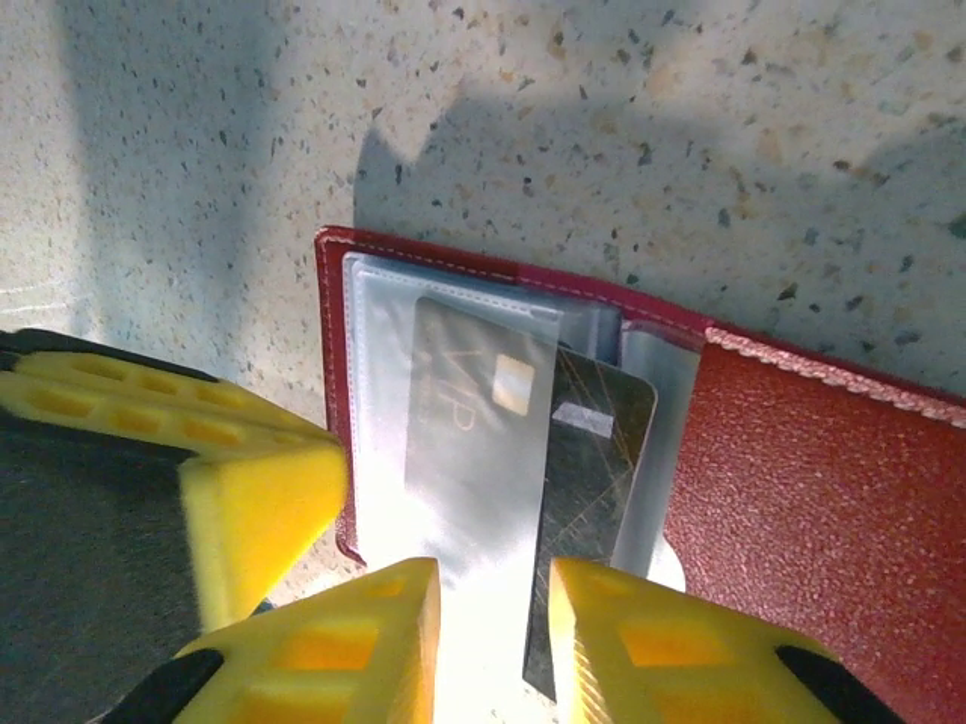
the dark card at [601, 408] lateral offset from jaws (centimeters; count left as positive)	-1.9
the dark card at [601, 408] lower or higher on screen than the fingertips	higher
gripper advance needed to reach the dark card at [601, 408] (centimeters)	2.3
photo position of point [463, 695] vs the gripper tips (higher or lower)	lower
